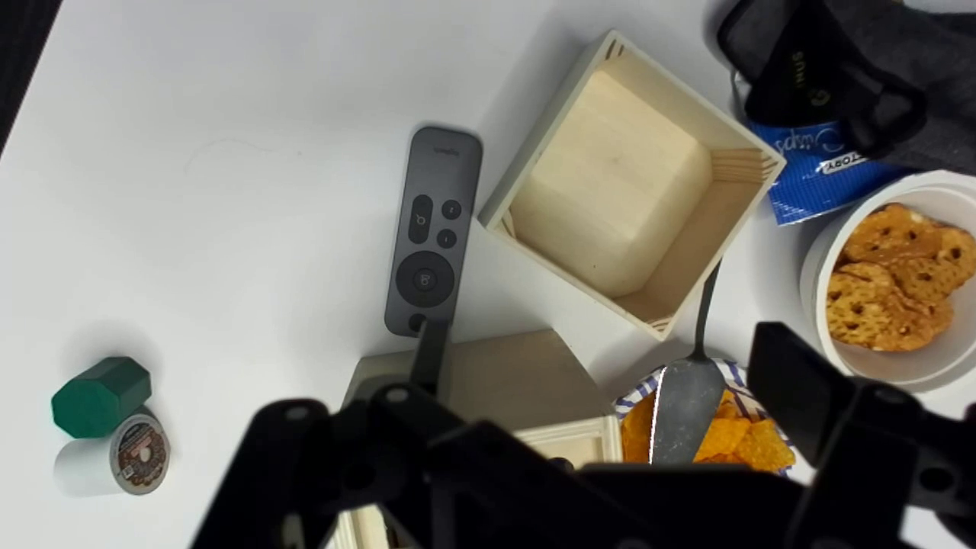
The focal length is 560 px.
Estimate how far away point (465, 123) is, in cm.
36.4
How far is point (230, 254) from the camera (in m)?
0.364
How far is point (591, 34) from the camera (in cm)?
36.1
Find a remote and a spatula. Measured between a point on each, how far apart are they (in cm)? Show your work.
Remote: pixel (436, 221), depth: about 37.0 cm
Spatula: pixel (686, 404), depth: about 38.0 cm
Gap in the image plane: about 20.9 cm
Depth gap = 38.0 - 37.0 = 1.0 cm
Total distance = sqrt(gap in the image plane^2 + depth gap^2) = sqrt(20.9^2 + 1.0^2) = 20.9 cm
